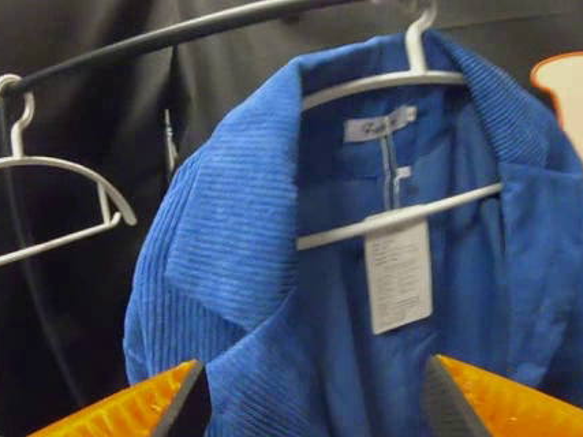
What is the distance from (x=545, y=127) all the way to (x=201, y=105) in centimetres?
73.7

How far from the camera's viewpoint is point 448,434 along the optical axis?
0.113 meters

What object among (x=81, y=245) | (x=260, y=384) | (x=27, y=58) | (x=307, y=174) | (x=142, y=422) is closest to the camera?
(x=142, y=422)

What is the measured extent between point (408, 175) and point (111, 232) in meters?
0.664

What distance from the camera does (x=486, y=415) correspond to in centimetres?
10.3

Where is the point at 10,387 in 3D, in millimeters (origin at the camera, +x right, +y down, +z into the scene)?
(-420, 302, 513)

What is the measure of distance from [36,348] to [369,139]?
620mm

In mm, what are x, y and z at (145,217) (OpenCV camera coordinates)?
(-295, 4, 848)

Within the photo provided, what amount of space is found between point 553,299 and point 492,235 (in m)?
0.072

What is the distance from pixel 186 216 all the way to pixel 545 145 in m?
0.242

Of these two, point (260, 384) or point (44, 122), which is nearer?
point (260, 384)

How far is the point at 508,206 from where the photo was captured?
264 mm

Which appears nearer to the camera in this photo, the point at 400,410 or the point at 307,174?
the point at 307,174

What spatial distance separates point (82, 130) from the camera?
69.1 centimetres

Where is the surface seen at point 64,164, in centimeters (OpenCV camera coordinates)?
(-24.1, -5.8, 41.5)

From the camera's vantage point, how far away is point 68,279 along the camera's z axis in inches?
27.46

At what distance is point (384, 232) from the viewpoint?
0.258 metres

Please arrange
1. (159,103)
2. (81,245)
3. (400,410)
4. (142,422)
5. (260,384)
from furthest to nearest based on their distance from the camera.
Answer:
(159,103)
(81,245)
(400,410)
(260,384)
(142,422)

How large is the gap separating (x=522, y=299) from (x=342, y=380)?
140mm

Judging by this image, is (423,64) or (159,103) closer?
(423,64)

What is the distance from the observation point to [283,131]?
7.16 inches

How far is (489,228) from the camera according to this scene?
0.294 meters

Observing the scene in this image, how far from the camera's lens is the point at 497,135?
259 mm
